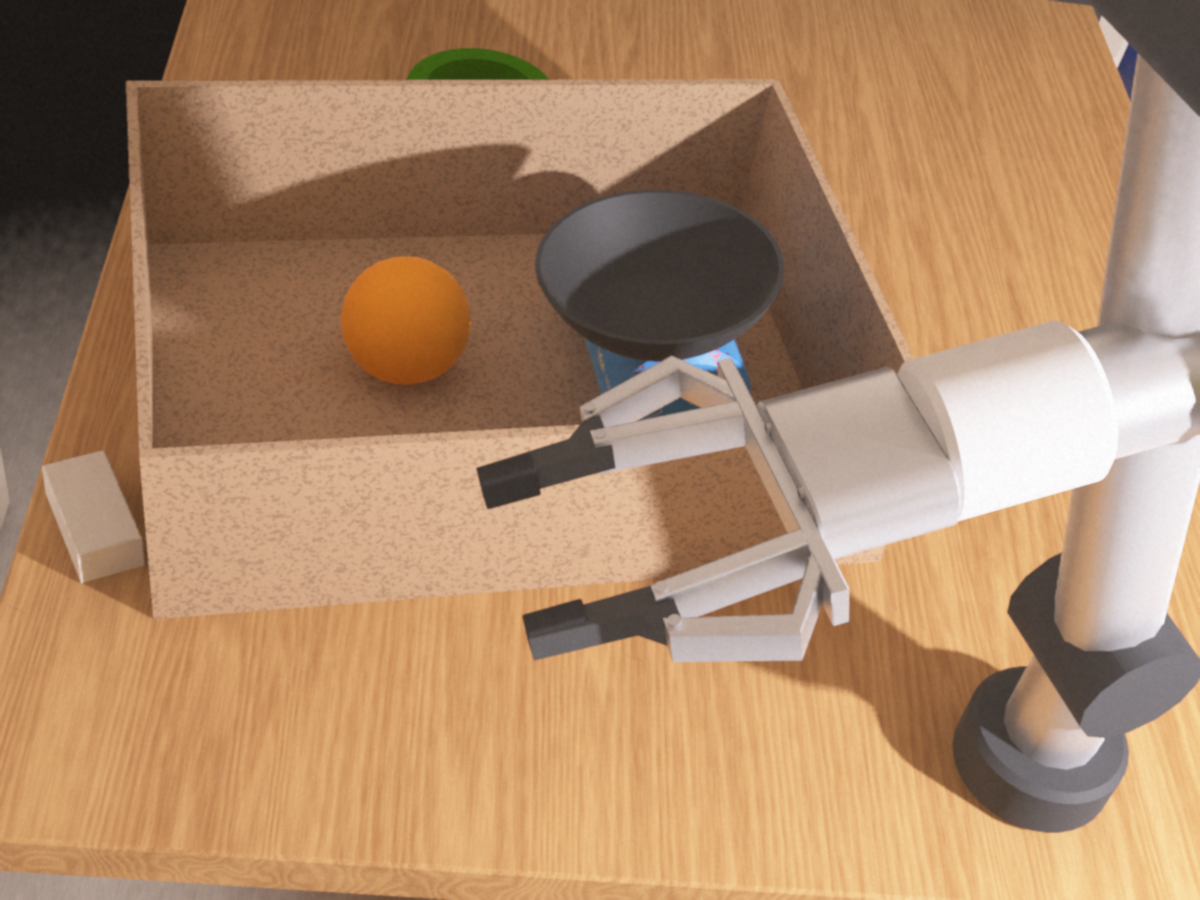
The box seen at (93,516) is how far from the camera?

85.9 cm

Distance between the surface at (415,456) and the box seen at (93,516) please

18.5 cm

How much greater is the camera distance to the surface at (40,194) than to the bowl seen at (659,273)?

132.6 cm

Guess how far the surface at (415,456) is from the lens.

80.0 cm

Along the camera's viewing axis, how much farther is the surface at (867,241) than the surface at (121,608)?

30.1 cm

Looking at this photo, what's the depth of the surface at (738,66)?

128.2 cm

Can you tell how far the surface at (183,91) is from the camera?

96.6 cm

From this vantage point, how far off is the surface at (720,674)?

87.4 cm

